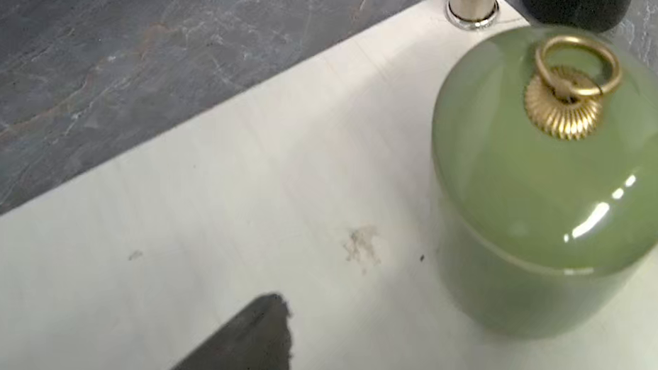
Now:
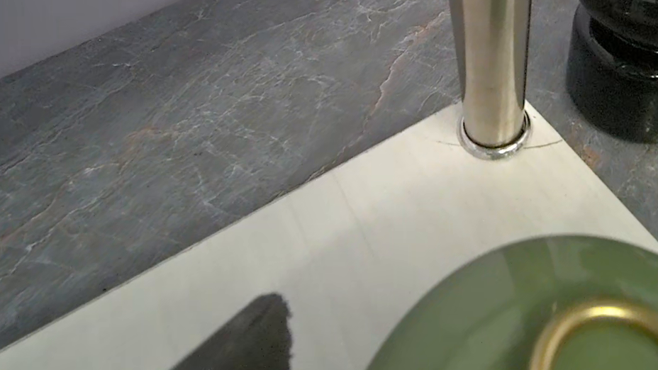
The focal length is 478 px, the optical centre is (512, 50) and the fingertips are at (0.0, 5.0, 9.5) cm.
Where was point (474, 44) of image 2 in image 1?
out of view
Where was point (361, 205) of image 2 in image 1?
[379, 59]
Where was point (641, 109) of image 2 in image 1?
[578, 7]
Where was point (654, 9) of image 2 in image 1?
out of view
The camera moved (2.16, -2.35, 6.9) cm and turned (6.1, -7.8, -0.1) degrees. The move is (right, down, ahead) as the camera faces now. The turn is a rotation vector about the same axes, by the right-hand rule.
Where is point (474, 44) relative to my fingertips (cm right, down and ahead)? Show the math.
Match in image 1: out of view, so can't triangulate
Depth: about 16.5 cm
Right of the camera = (x - centre x) * depth / focal length = (474 - 512) * 16.5 / 478 = -1.3 cm
Down from the camera = (y - centre y) * depth / focal length = (44 - 50) * 16.5 / 478 = -0.2 cm
Offset = (right, down, depth) - fingertips = (-1.3, -0.2, 16.5) - (0.0, 5.0, 9.5) = (-1.3, -5.2, 7.0) cm
Between the fingers? no
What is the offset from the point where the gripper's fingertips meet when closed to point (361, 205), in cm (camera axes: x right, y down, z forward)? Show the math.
Match in image 1: (379, 59)
Lens distortion: small, but non-square pixels can throw off triangulation
Depth: about 17.6 cm
Right of the camera: about -5.6 cm
Down from the camera: about 5.4 cm
Offset = (right, down, depth) - fingertips = (-5.6, 5.4, 17.6) - (0.0, 5.0, 9.5) = (-5.6, 0.4, 8.1) cm
Between the fingers? no
